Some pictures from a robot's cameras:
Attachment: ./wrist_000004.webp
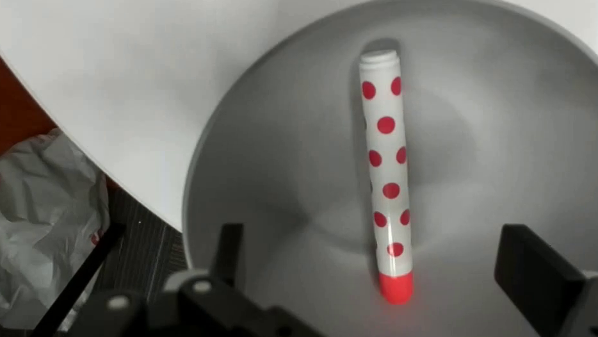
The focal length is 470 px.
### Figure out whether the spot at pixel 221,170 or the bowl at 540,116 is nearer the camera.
the spot at pixel 221,170

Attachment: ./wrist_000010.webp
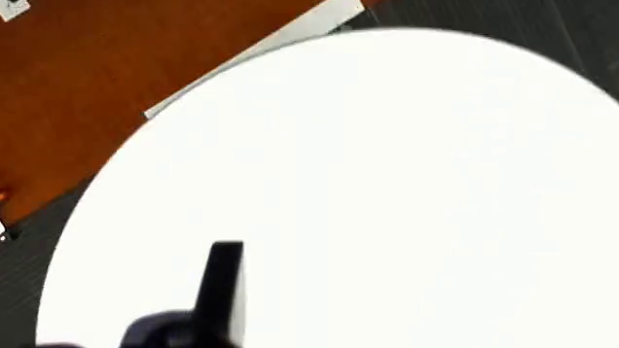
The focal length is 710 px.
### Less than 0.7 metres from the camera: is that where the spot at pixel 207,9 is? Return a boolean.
false

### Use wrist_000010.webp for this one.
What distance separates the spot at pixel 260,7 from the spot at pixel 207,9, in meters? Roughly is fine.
0.10 metres

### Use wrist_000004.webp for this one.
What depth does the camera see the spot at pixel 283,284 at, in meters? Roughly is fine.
0.22 metres

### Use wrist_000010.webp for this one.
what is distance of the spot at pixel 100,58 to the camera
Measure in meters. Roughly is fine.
1.34 metres

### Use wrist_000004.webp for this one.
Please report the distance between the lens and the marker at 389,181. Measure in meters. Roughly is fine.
0.21 metres

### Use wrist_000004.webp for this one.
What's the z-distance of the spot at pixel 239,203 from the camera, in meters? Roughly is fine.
0.19 metres

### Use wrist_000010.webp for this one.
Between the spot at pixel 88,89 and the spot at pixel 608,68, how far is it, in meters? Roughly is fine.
1.13 metres

